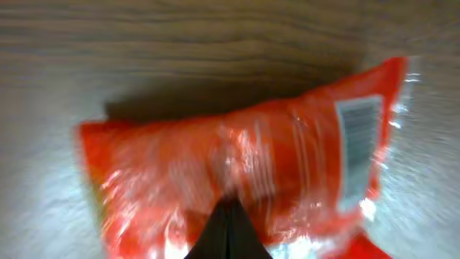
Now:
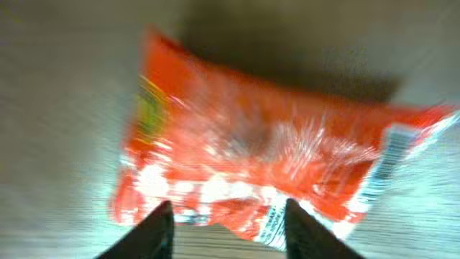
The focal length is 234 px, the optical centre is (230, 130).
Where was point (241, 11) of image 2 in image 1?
[202, 53]
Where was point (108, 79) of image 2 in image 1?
[57, 106]
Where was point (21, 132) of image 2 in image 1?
out of view
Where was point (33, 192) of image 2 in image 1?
out of view
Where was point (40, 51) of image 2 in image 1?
out of view
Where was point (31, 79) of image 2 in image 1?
out of view
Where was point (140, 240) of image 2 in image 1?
on the gripper
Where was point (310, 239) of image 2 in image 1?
on the gripper
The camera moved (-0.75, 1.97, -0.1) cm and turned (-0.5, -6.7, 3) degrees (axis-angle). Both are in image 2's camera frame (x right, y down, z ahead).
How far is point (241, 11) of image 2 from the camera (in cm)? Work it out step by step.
Match in image 1: (202, 53)
Lens distortion: small
Corrected for the turn = (202, 53) rotated by (0.5, 6.7, -3) degrees = (225, 52)
Parallax in y = 52 - 11 = 41 px
Pixels from centre = 52 - 130 = -78 px
Depth = (focal length × move down - pixels from centre × move ahead) / parallax = (234 × 1.97 - (-78) × (-0.1)) / 41 = (460.98 - 7.8) / 41 = 453.18 / 41 = 11.1 cm
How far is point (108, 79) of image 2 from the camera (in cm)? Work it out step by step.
Match in image 1: (57, 106)
Lens distortion: small
Corrected for the turn = (57, 106) rotated by (0.5, 6.7, -3) degrees = (95, 114)
Parallax in y = 114 - 79 = 35 px
Pixels from centre = 114 - 130 = -16 px
Depth = (focal length × move down - pixels from centre × move ahead) / parallax = (234 × 1.97 - (-16) × (-0.1)) / 35 = (460.98 - 1.6) / 35 = 459.38 / 35 = 13.1 cm
